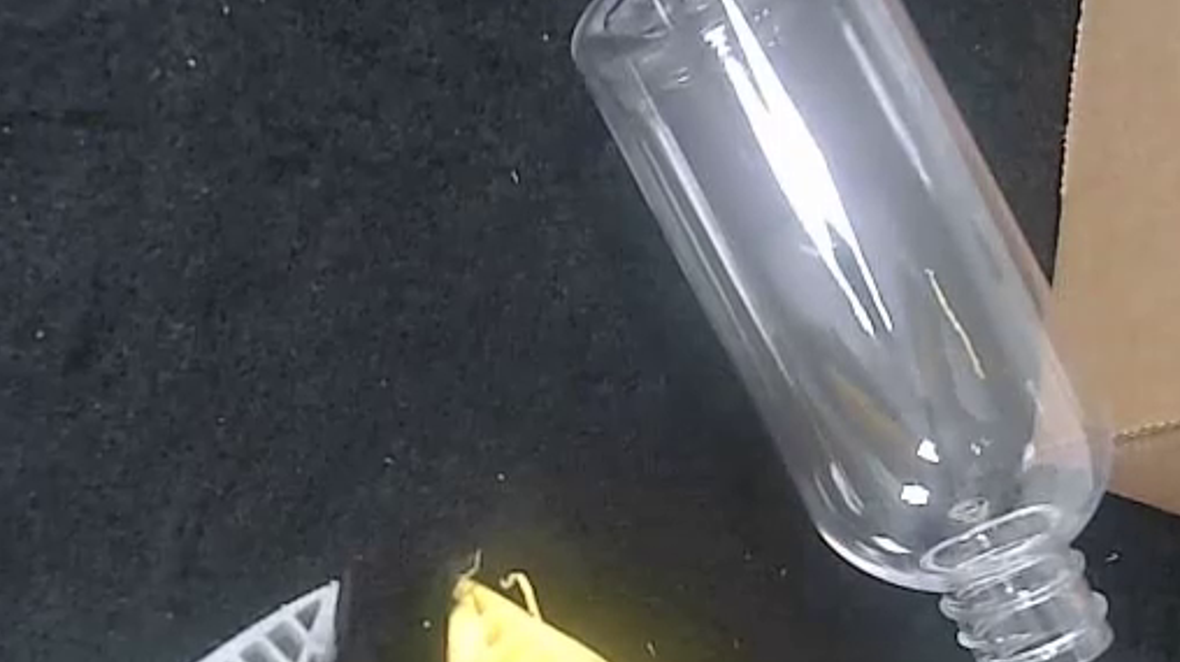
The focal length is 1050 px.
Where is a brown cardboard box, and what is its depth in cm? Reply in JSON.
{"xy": [1146, 270], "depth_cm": 16.9}
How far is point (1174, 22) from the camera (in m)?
0.178
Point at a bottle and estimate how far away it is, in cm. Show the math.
Pixel: (846, 240)
Edges: (739, 369), (1015, 225)
Apparent size = √((1015 - 739)² + (369 - 225)²) = 311 px
Real size ≈ 4.3 cm
Depth = focal length · real size / apparent size = 1050 · 4.3 / 311 = 14.5 cm
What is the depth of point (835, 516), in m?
0.151
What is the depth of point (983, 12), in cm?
19.9
